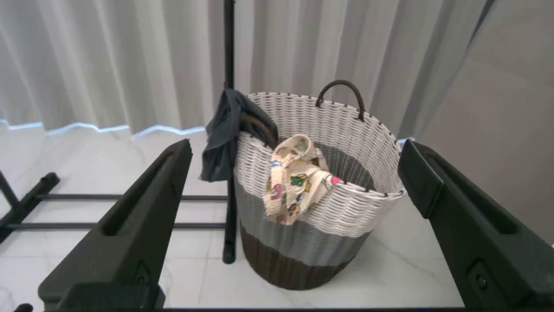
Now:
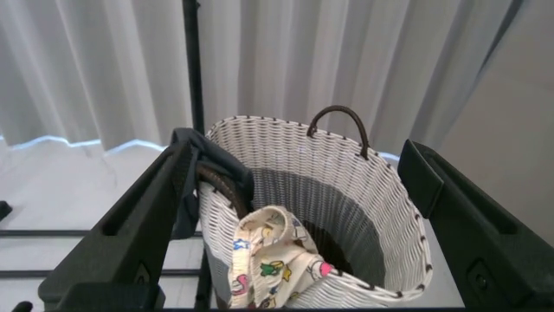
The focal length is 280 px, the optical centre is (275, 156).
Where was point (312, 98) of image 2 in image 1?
[315, 88]
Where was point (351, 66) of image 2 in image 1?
[349, 58]
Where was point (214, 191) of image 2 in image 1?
[251, 136]
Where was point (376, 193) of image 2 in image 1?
[371, 147]
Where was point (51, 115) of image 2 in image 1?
[83, 104]
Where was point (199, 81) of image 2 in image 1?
[233, 61]
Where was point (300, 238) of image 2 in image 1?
[318, 156]
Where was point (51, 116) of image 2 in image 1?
[83, 104]
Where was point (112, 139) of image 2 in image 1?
[138, 124]
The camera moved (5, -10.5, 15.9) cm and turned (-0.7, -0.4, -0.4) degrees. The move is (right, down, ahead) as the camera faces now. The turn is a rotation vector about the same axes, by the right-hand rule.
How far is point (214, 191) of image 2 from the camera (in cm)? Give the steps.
Match in image 1: (251, 136)
Lens distortion: small
Corrected for the turn = (251, 136) rotated by (0.7, 0.4, 0.4) degrees = (253, 132)
Disparity in y = 132 - 191 = -59 px
Pixels from centre = 132 - 156 = -24 px
Depth = (focal length × move down - pixels from centre × move ahead) / disparity = (280 × (-10.5) - (-24) × 15.9) / (-59) = (-2940 - (-381.6)) / (-59) = -2558.4 / (-59) = 43.4 cm
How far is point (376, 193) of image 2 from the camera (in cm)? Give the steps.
Match in image 1: (371, 147)
Lens distortion: small
Corrected for the turn = (371, 147) rotated by (0.7, 0.4, 0.4) degrees = (373, 144)
Disparity in y = 144 - 193 = -49 px
Pixels from centre = 144 - 156 = -12 px
Depth = (focal length × move down - pixels from centre × move ahead) / disparity = (280 × (-10.5) - (-12) × 15.9) / (-49) = (-2940 - (-190.8)) / (-49) = -2749.2 / (-49) = 56.1 cm
